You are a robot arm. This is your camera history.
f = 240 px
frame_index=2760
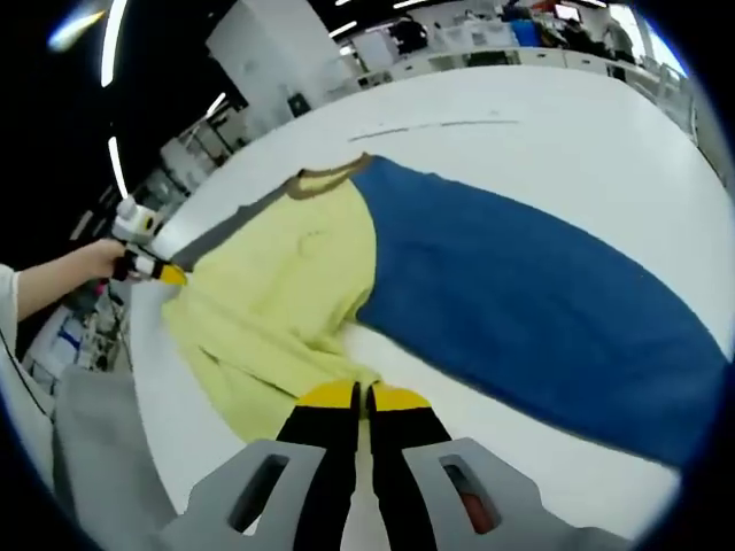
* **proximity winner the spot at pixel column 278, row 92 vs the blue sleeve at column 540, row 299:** the blue sleeve at column 540, row 299
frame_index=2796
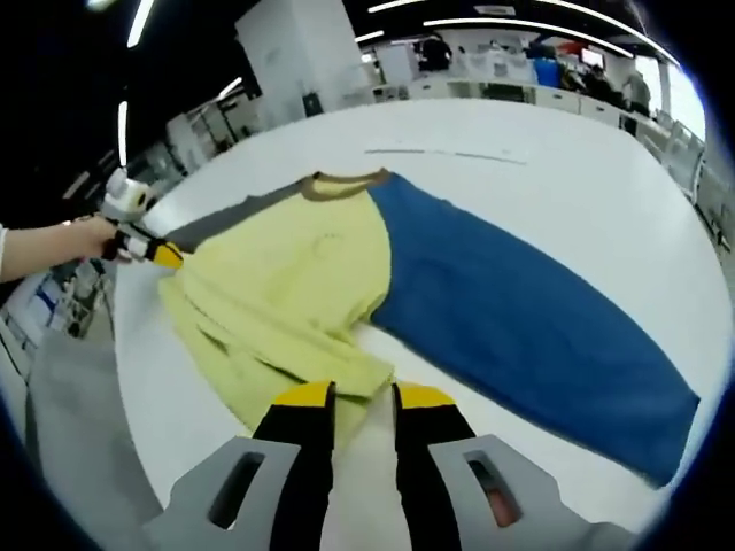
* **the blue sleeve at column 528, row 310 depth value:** 13 cm
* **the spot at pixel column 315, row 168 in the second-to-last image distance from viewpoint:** 36 cm
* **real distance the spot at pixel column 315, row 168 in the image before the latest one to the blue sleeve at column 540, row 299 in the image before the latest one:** 36 cm
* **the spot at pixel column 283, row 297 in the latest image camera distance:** 20 cm
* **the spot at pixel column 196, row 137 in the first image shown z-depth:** 396 cm
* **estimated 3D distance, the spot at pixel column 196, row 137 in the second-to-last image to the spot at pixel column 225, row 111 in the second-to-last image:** 95 cm
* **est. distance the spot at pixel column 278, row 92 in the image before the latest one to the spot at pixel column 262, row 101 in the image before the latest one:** 36 cm
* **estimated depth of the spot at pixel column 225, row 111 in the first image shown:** 374 cm
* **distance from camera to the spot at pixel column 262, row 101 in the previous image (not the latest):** 236 cm
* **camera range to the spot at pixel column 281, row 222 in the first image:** 28 cm
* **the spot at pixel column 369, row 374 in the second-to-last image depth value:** 12 cm
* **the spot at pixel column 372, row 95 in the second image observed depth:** 230 cm
